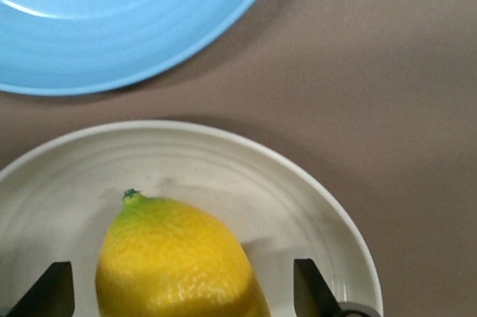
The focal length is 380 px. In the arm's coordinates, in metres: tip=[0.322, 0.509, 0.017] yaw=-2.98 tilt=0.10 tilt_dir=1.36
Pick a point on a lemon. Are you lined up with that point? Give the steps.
Lemon: at (183, 283)
Going straight down, the gripper lands at: (184, 265)
Error right in the image ≈ 0.002 m
Error up in the image ≈ 0.015 m (as if seen from straight overhead; perspective puts the point's pixel below the landing spot)
Image right, in the arm's axes = (cos(yaw), sin(yaw)) = (cos(-2.98), sin(-2.98)) = (-0.987, -0.161)
Image up, in the arm's axes = (-sin(yaw), cos(yaw)) = (0.161, -0.987)
Move = error right × image right + error up × image up = 0.002 × (-0.987, -0.161) + 0.015 × (0.161, -0.987) = (0.000, -0.015) m
New position = tip + move = (0.322, 0.509) + (0.000, -0.015) = (0.322, 0.494) m
Distance to move = √(0.000² + (-0.015)²) = 0.015 m
Lined up (within 0.02 m)? 0.015 < 0.02, so yes
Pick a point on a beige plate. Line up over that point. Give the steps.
Beige plate: at (313, 205)
Going straight down, the gripper lands at: (184, 265)
Error right in the image ≈ 0.054 m
Error up in the image ≈ 0.028 m
Image right, in the arm's axes = (cos(yaw), sin(yaw)) = (cos(-2.98), sin(-2.98)) = (-0.987, -0.161)
Image up, in the arm's axes = (-sin(yaw), cos(yaw)) = (0.161, -0.987)
Move = error right × image right + error up × image up = 0.054 × (-0.987, -0.161) + 0.028 × (0.161, -0.987) = (-0.049, -0.036) m
New position = tip + move = (0.322, 0.509) + (-0.049, -0.036) = (0.273, 0.473) m
Distance to move = √((-0.049)² + (-0.036)²) = 0.061 m
Lined up before the move (within 0.02 m)? 0.061 ≥ 0.02, so no
